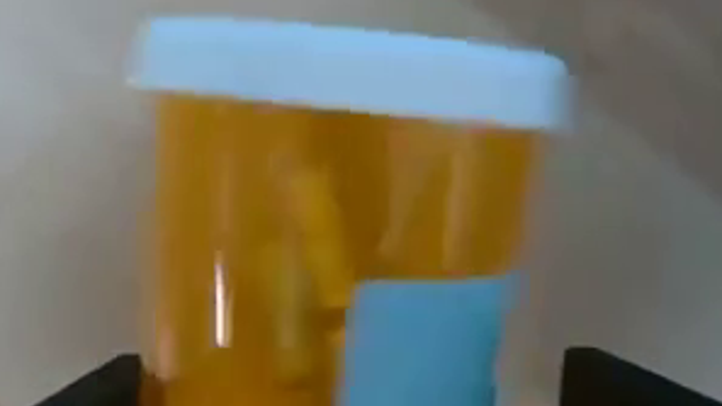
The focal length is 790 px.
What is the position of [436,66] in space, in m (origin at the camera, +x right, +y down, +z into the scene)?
(0.007, -0.013, 0.078)

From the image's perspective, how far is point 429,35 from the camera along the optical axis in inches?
4.36

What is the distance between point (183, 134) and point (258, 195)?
0.040 ft

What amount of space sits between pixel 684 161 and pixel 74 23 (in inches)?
3.43

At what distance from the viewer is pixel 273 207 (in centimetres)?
7.9

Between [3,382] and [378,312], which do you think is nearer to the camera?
[378,312]

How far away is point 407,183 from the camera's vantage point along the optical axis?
8.1 cm

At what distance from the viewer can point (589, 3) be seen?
0.111 m

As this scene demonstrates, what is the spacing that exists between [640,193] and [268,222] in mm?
59

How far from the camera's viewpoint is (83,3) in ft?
0.354

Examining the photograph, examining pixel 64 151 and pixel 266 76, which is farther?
pixel 64 151

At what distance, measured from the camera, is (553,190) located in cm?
11.4

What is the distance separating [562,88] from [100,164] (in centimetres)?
6.5

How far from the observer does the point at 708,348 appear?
117 millimetres

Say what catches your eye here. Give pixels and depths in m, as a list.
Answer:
- upright amber bottle (331, 339): 0.081 m

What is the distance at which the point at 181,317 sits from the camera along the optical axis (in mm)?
85

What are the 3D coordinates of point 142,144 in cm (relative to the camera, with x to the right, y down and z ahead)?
(-3.1, -0.8, 11.0)
